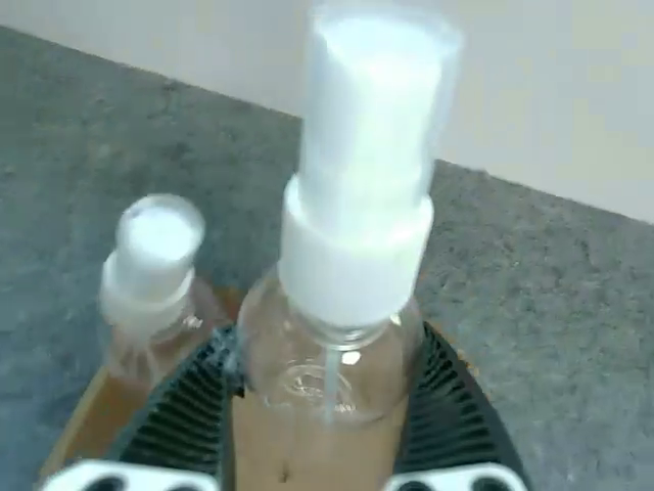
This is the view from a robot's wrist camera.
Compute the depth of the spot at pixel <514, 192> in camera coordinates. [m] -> ~0.317 m
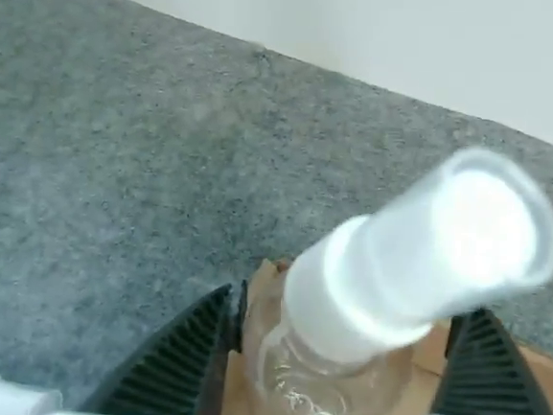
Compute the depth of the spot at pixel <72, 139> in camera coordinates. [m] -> ~0.254 m
